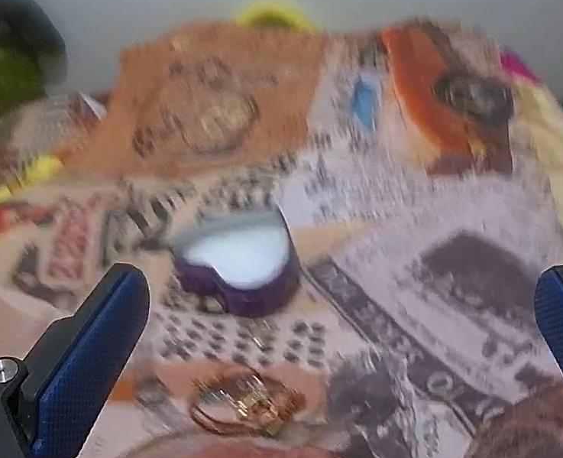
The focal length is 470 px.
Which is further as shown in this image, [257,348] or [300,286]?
[300,286]

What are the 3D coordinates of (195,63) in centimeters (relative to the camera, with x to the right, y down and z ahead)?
(-16.0, -29.0, 80.4)

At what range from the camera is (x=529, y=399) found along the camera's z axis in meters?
0.228

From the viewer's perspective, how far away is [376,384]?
28.1 cm

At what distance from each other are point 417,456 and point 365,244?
0.688ft

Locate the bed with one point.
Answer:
(428, 170)

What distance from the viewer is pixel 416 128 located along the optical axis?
2.287 ft

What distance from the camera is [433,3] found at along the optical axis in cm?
138.5

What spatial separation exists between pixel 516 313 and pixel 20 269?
43.5 centimetres

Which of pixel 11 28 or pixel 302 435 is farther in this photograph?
pixel 11 28

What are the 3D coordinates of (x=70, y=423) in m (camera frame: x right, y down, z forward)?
(-0.043, 0.041, 0.083)

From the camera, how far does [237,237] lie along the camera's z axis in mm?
392

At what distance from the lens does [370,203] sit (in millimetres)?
438

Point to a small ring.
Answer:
[260,332]

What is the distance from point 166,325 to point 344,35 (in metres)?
0.816

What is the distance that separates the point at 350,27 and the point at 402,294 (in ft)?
4.502

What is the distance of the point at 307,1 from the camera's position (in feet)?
4.785

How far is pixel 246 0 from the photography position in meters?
1.487

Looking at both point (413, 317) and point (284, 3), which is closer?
point (413, 317)
